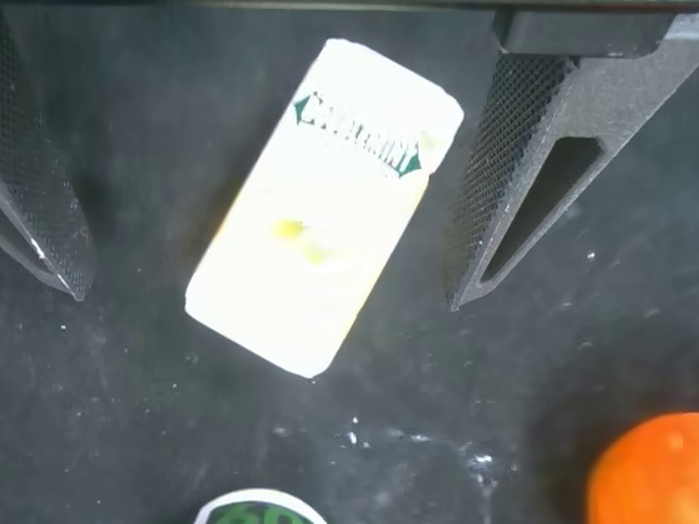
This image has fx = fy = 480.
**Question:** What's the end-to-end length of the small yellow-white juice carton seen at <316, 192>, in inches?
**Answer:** 3.2 inches.

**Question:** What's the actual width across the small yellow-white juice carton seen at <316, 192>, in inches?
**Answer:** 1.6 inches.

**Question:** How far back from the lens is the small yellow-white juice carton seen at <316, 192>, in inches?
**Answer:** 4.7 inches.

